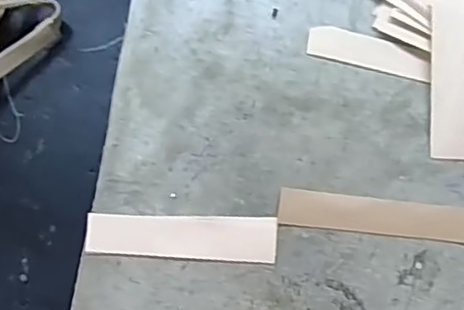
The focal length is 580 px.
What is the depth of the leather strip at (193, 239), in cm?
28.1
